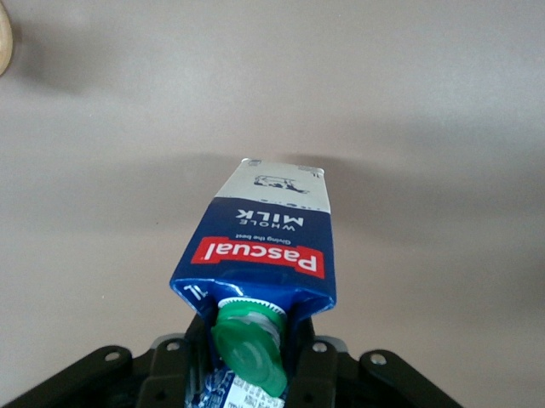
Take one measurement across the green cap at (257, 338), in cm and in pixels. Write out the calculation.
Physical size ≈ 3.0 cm
Opposite edges: (236, 374), (274, 312)
Apparent size = √((274 − 236)² + (374 − 312)²) = 73 px
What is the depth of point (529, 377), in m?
0.50
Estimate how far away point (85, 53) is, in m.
0.40
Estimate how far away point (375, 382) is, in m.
0.10
